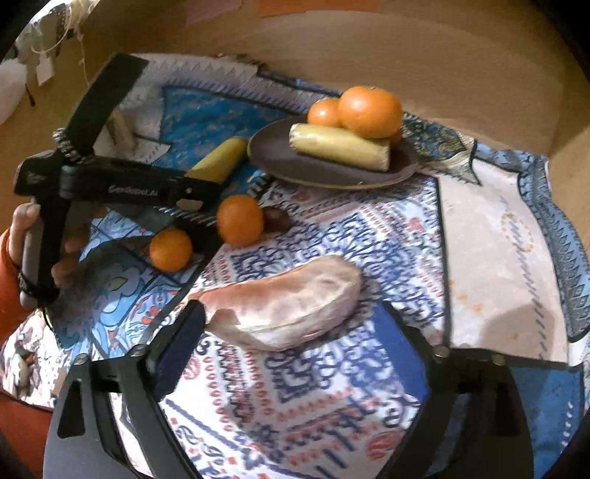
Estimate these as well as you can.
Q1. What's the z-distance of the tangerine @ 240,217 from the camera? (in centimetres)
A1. ~15.2 centimetres

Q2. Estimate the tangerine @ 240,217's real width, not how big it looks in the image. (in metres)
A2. ~0.033 metres

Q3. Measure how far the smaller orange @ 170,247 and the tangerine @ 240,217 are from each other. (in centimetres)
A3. ~5.4 centimetres

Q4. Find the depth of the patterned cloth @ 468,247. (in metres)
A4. ~0.150 metres

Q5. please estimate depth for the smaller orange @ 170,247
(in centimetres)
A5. ~14.5 centimetres

